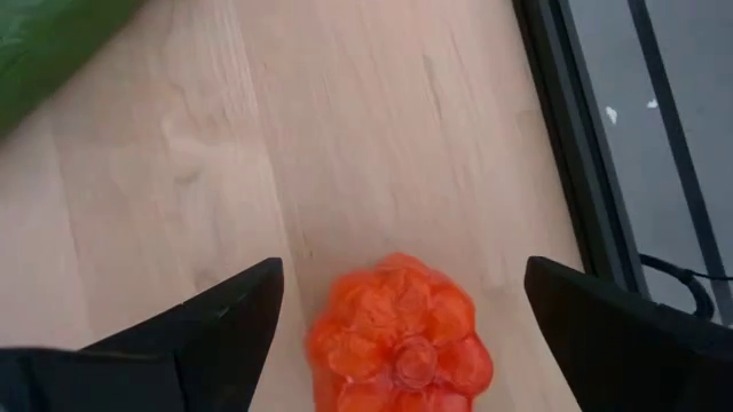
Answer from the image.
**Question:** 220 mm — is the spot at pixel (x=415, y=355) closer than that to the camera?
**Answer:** Yes

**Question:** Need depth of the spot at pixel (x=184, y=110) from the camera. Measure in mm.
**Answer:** 180

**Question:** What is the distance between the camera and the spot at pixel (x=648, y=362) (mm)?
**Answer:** 65

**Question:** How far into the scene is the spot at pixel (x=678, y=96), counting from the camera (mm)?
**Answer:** 1298

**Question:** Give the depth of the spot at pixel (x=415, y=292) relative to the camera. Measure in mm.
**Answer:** 142

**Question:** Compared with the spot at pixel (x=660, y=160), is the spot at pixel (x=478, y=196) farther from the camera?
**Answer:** No

